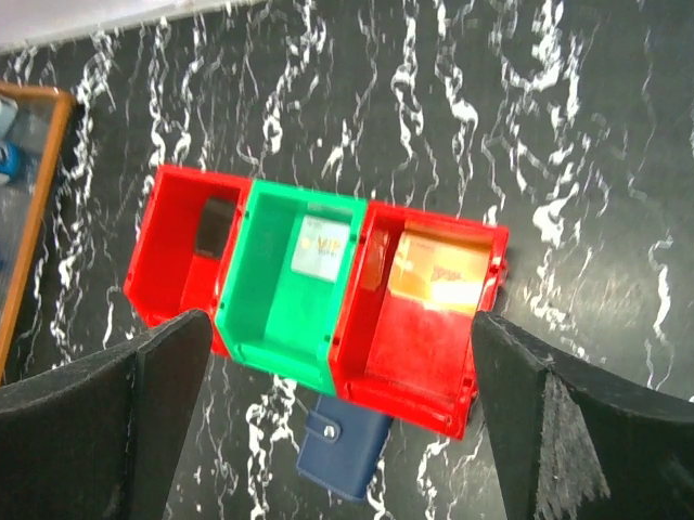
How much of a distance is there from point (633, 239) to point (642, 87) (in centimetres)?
13.8

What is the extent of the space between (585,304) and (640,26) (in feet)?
0.843

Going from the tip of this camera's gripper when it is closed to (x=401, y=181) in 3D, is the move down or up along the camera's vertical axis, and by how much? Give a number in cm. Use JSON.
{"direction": "up", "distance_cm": 9.9}

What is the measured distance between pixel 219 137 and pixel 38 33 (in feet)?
1.326

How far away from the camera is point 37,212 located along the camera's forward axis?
648 mm

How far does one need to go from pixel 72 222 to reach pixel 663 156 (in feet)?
2.287

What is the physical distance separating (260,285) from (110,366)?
0.391 meters

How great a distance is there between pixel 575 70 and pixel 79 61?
666mm

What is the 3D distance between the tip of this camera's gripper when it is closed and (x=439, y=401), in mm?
306

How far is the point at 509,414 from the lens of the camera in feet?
0.367

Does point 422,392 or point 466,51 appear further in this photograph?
point 466,51

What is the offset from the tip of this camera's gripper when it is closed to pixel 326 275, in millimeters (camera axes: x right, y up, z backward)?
(-17, 3, -339)

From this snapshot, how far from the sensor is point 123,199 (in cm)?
62.1

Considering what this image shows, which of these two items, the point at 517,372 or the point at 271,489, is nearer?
the point at 517,372

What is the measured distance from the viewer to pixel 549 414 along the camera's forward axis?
0.088 meters

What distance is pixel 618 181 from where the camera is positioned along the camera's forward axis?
1.320 feet

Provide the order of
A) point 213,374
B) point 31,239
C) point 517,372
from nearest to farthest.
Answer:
point 517,372
point 213,374
point 31,239

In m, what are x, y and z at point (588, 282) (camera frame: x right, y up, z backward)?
(0.210, -0.019, -0.400)

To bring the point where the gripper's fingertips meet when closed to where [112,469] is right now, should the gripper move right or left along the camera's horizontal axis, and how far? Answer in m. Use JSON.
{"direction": "left", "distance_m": 0.043}

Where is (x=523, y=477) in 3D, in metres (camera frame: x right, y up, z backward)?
(0.039, -0.049, -0.103)

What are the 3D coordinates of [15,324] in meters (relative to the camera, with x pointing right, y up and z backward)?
(-0.463, -0.090, -0.665)

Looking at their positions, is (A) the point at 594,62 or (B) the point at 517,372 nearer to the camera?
(B) the point at 517,372

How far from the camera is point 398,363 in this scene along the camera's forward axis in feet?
1.479

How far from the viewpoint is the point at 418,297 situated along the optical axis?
43.9cm

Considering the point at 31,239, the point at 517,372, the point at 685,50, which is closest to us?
the point at 517,372

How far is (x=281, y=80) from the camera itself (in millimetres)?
554

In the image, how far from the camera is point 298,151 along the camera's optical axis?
1.743ft
